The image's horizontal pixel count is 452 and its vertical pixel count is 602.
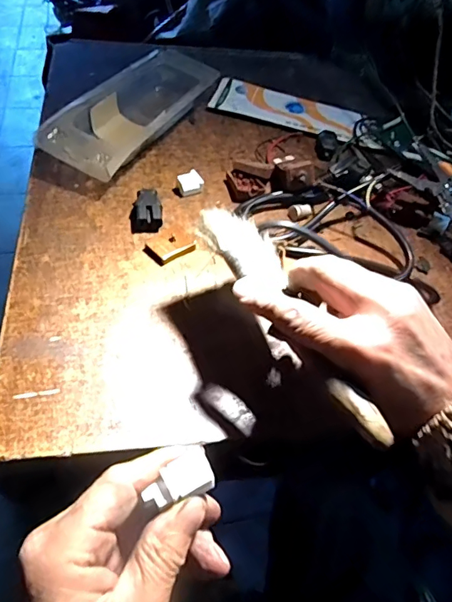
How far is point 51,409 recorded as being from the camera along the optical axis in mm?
314

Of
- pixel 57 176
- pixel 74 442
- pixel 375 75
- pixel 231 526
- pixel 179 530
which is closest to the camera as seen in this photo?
pixel 179 530

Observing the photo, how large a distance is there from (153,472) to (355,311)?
0.14 meters

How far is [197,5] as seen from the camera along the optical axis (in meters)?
1.69

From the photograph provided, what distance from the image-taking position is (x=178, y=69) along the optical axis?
1.893 feet

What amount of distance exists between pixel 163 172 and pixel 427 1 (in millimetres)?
426

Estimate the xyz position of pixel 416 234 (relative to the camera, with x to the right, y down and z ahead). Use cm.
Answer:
(19.6, -6.9, 48.3)

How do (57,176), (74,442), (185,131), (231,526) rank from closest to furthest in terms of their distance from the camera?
(74,442)
(57,176)
(185,131)
(231,526)

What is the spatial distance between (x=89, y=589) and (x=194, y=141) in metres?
0.46

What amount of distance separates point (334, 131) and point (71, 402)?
45.3 cm

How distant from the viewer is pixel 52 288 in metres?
0.38

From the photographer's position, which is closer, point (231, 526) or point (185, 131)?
point (185, 131)

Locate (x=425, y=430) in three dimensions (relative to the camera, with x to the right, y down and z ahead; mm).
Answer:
(117, 76, 275)

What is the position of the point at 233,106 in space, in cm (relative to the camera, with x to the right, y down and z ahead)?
(0.9, -24.7, 59.2)

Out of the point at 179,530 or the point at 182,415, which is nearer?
the point at 179,530

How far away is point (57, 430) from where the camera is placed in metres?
0.31

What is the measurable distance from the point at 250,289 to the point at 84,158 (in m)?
0.24

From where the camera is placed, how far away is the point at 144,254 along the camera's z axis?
0.41 meters

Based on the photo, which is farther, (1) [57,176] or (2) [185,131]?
(2) [185,131]

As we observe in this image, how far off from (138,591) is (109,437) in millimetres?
117

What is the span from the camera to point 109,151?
1.484 feet

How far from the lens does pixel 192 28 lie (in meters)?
1.68

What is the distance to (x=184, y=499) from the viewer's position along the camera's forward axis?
22.7cm
